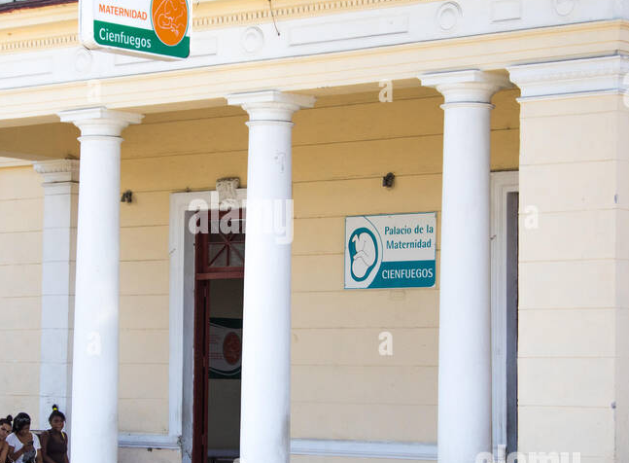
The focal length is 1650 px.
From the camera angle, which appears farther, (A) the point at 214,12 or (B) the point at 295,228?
(B) the point at 295,228

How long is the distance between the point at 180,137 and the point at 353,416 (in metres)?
3.52

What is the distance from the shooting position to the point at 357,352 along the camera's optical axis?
1533 centimetres

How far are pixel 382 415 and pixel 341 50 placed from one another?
3.90 m

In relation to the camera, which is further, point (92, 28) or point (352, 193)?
point (352, 193)

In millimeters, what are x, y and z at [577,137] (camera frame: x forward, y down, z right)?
(11427, -644, 1809)

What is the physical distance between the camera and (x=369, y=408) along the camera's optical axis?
49.8ft

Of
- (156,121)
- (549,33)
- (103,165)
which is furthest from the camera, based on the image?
(156,121)

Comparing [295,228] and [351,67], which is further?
[295,228]

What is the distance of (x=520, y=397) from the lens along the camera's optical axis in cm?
1157

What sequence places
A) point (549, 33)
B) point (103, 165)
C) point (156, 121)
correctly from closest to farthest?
1. point (549, 33)
2. point (103, 165)
3. point (156, 121)

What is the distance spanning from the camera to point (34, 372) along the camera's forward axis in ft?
58.1

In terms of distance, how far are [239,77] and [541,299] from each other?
332 cm

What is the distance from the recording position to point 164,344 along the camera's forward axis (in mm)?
16804

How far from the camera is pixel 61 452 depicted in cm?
1694

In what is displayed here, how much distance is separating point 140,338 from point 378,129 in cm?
356

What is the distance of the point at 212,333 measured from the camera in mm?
18526

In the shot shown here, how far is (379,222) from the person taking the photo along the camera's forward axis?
15.3 m

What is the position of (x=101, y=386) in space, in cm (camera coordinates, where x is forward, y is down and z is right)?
(1405, 133, -183)

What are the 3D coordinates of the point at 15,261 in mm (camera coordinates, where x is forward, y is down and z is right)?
(17978, 325, -3291)

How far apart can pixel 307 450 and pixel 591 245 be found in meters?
5.04

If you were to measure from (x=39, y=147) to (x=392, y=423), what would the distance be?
4.78 meters

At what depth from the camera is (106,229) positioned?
46.4 ft
